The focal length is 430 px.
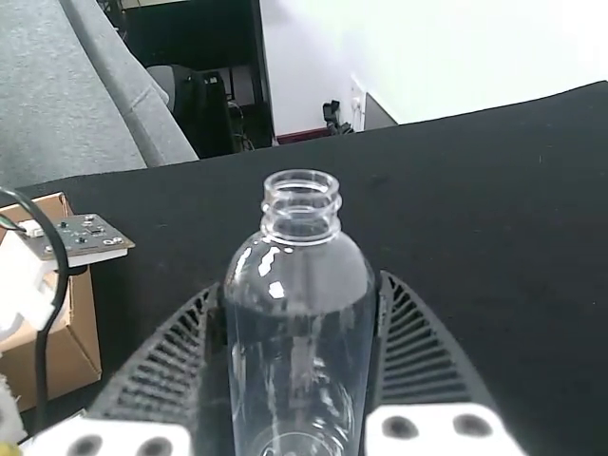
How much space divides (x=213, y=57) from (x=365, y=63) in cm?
50.8

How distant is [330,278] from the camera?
0.117m

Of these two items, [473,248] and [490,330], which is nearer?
[490,330]

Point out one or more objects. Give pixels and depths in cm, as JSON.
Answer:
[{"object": "uncapped bottle", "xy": [299, 328], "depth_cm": 11.6}]

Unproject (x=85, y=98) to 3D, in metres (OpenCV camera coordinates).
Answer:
(-0.295, -0.172, 0.601)

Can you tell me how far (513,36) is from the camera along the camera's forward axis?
0.672 metres

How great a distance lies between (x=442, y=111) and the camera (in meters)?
0.929

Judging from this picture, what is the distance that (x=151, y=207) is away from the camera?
390mm

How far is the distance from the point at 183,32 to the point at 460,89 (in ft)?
2.998

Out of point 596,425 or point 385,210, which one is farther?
point 385,210

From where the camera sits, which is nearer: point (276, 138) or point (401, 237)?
point (401, 237)

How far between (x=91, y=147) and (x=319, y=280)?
613 millimetres

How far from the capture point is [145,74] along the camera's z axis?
65.1 centimetres

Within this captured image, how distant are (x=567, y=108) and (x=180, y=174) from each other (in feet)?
1.300

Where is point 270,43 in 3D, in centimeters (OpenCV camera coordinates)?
(-10.3, -64.3, 155.4)

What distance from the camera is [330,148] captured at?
0.433 metres

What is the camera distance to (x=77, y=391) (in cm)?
25.7

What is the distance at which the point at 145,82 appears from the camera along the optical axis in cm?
64.5
